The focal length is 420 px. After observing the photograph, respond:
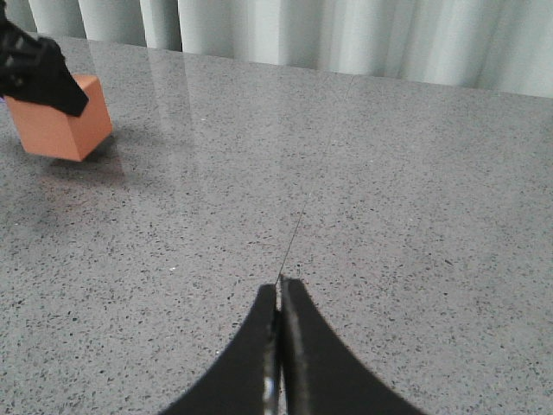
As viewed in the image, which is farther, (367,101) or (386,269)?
(367,101)

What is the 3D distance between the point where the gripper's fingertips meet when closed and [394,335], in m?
0.192

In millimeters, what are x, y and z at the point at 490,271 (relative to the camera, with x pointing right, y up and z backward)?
(167, -57, -330)

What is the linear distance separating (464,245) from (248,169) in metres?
0.209

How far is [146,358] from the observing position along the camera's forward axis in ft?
0.871

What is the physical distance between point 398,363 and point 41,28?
30.81 inches

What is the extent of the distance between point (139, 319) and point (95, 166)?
20.1cm

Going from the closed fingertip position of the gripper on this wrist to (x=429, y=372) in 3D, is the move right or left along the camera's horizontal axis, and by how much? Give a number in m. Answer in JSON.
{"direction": "right", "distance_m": 0.093}

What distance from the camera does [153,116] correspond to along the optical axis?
514mm

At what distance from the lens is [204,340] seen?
10.88 inches

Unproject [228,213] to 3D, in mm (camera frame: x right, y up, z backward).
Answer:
(-40, -14, -377)

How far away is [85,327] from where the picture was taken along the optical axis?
28.2cm

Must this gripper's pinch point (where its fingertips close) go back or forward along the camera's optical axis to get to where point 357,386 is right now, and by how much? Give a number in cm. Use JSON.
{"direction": "back", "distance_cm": 4.9}

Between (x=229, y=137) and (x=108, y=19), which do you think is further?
(x=108, y=19)

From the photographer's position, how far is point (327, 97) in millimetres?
569

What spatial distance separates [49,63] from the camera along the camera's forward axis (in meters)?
0.341

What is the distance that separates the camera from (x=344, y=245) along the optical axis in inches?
13.69

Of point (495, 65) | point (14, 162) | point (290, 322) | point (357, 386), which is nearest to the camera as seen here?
point (357, 386)

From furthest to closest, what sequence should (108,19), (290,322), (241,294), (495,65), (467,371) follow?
(108,19) > (495,65) > (241,294) > (467,371) > (290,322)

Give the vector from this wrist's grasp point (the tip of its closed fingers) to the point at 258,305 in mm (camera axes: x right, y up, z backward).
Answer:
(-6, 7, 18)

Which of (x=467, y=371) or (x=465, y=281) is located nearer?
(x=467, y=371)

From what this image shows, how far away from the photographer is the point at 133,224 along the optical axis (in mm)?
362

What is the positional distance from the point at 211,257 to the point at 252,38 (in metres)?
0.442

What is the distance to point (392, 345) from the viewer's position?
0.277 meters

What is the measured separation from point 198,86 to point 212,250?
1.040 ft

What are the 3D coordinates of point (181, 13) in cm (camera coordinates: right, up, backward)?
(-14.1, 28.3, -65.9)

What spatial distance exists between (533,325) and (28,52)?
1.366ft
